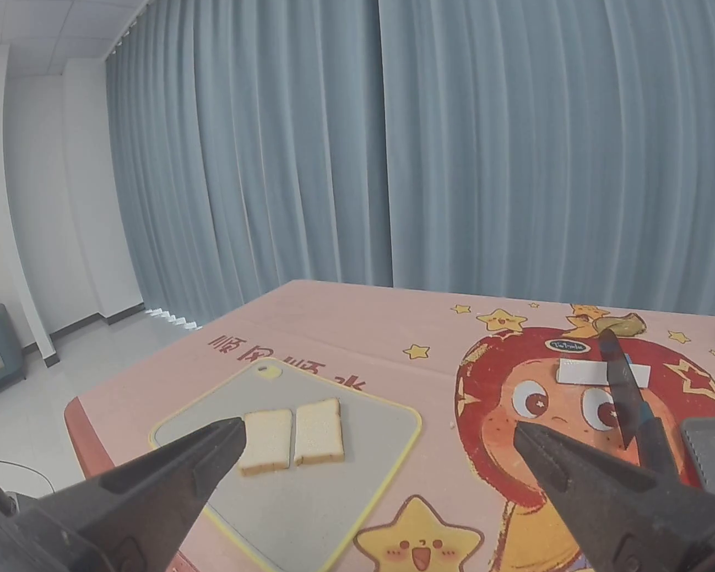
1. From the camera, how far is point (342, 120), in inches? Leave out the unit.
41.4
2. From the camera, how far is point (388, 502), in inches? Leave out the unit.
7.5
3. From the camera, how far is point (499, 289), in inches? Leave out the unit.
38.7
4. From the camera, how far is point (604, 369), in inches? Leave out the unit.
10.0
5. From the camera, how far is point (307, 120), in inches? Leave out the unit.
44.9
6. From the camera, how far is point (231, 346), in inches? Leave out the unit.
18.1
